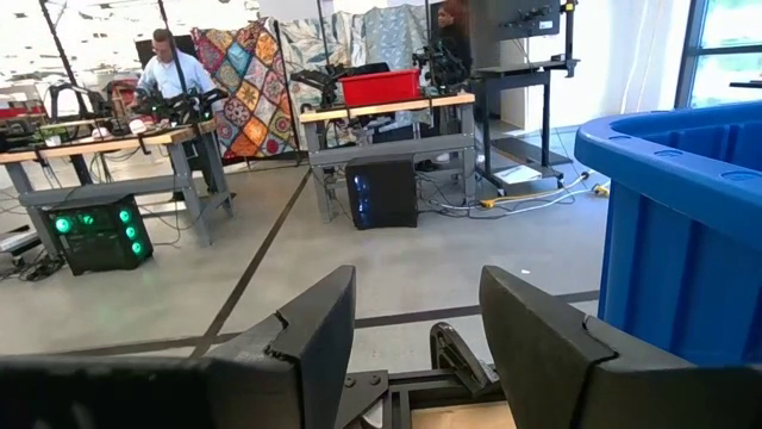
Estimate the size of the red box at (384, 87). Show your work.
Real size: about 51.9 cm
Opposite edges: (343, 92), (418, 83)
Size in the image = sqrt((418 - 343)^2 + (92 - 83)^2) = 76 px
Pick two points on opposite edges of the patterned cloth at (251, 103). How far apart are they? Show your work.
Real size: about 150.7 cm
Opposite edges: (233, 31), (264, 156)
Size in the image = sqrt((264 - 233)^2 + (156 - 31)^2) = 129 px
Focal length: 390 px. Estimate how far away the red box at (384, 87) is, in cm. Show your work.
Depth = focal length * real size / size in the image = 390 * 51.9 / 76 = 266.3 cm
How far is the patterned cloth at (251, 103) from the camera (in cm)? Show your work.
Depth = focal length * real size / size in the image = 390 * 150.7 / 129 = 455.6 cm
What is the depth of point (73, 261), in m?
2.52
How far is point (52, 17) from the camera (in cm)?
284.3
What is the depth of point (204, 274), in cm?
238.7
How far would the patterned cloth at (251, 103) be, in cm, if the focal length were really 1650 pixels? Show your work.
Depth = focal length * real size / size in the image = 1650 * 150.7 / 129 = 1927.6 cm
